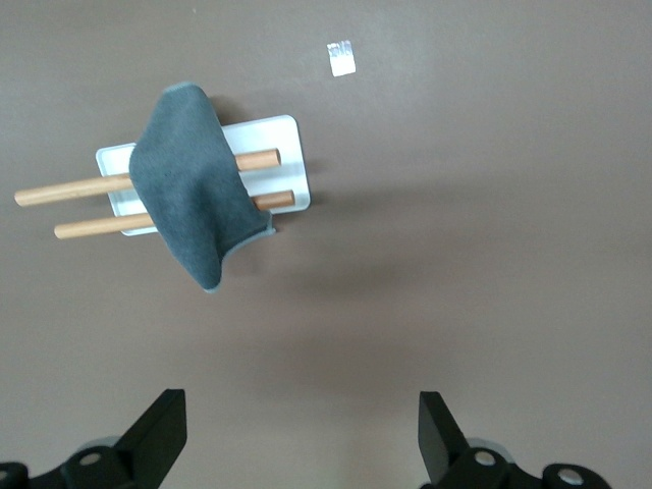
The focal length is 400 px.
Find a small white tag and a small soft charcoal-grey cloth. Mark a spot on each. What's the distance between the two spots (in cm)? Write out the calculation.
Small white tag: at (340, 51), depth ≈ 41.3 cm
Small soft charcoal-grey cloth: at (191, 191), depth ≈ 32.2 cm
Offset across the image ≈ 20.3 cm
Depth offset = 41.3 − 32.2 = 9.1 cm
Total distance = √(offset across the image² + depth offset²) = √(20.3² + 9.1²) = 22.2 cm
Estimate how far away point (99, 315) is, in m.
0.531
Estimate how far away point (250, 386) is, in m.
0.548
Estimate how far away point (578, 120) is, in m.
0.416
